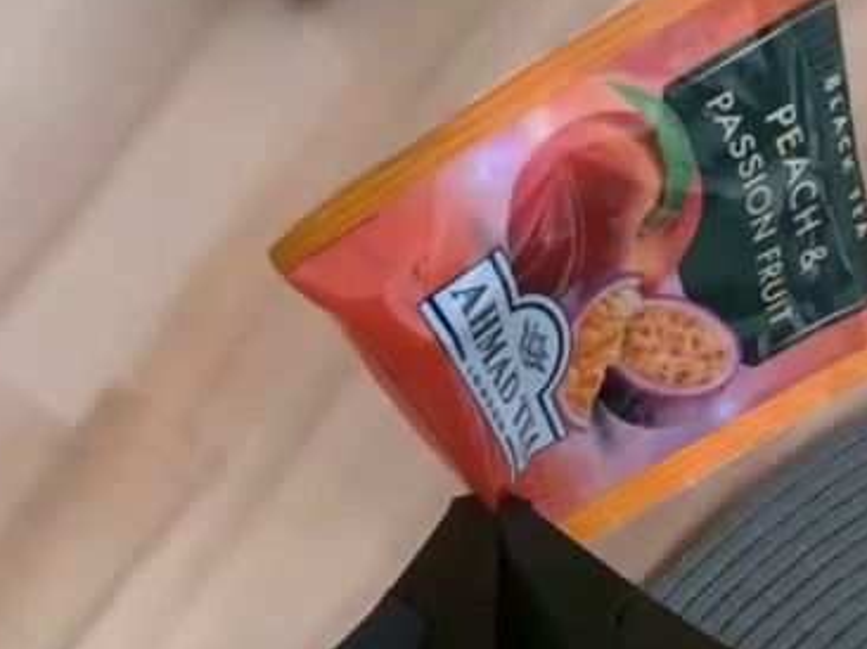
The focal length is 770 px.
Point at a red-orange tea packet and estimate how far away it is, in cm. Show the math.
Position in the image: (609, 254)
Opposite edges: (401, 407), (853, 125)
Size in pixels = √((853 − 401)² + (407 − 125)²) = 533 px
Real size ≈ 7.0 cm
Depth = focal length × real size ÷ size in pixels = 770 × 7.0 ÷ 533 = 10.1 cm
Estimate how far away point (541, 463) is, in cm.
10.5
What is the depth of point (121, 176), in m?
0.139
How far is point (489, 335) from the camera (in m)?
0.098
